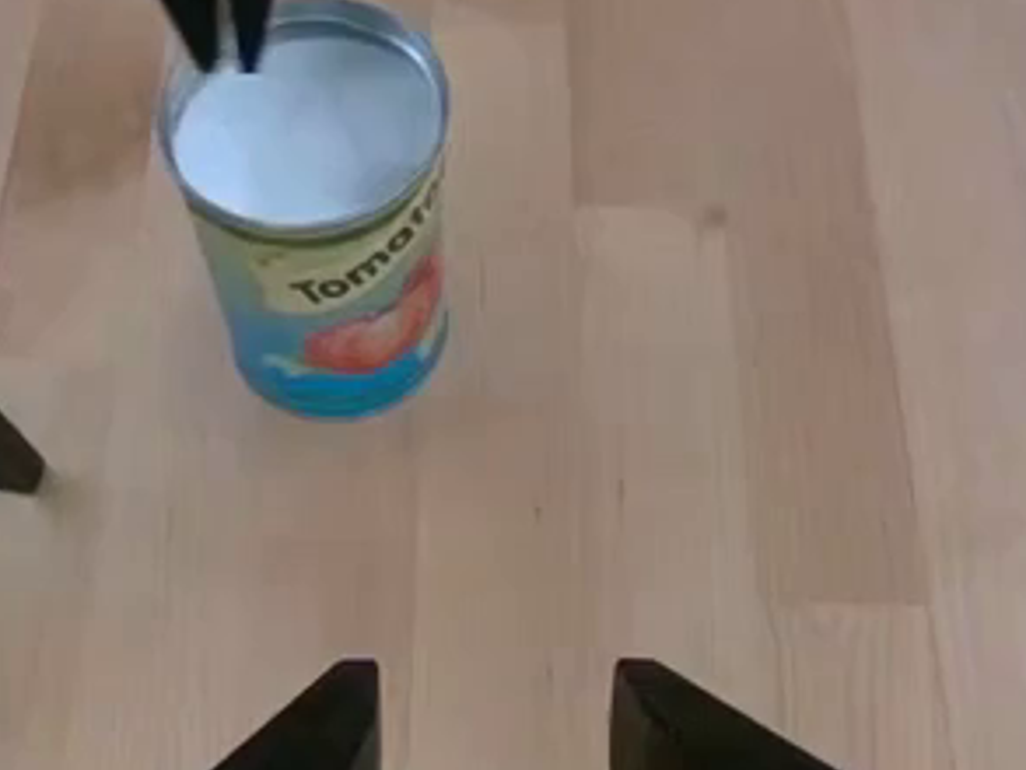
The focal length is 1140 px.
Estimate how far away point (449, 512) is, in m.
0.327
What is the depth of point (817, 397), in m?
0.334
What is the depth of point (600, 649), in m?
0.309
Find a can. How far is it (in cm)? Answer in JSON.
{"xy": [299, 141], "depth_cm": 25.5}
